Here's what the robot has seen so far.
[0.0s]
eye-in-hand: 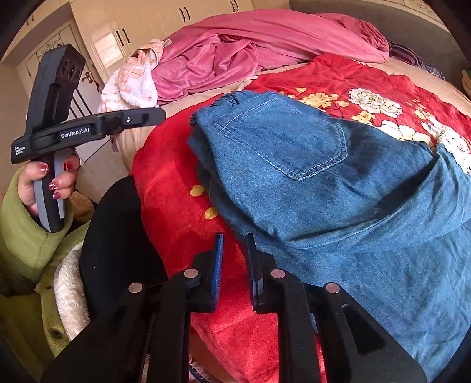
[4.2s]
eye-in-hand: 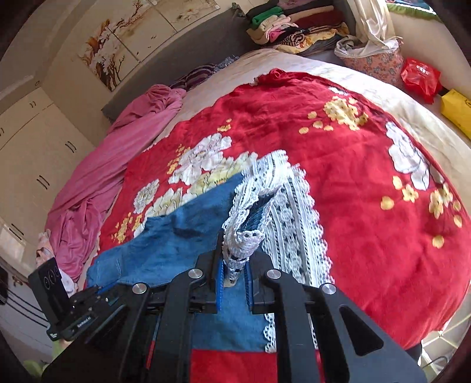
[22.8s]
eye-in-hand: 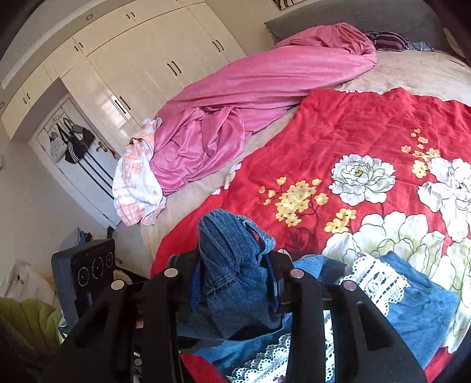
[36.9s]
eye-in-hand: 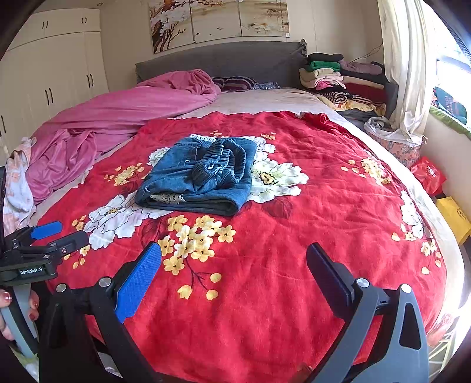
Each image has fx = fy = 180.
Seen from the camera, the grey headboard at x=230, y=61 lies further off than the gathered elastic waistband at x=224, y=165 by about 1373 millimetres.
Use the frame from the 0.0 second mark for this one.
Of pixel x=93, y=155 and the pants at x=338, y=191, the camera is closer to the pants at x=338, y=191.
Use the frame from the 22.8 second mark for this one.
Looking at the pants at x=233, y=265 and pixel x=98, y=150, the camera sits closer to the pants at x=233, y=265.
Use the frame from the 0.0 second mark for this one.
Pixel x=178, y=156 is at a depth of 247 millimetres.
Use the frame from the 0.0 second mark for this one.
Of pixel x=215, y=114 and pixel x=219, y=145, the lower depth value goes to pixel x=219, y=145.
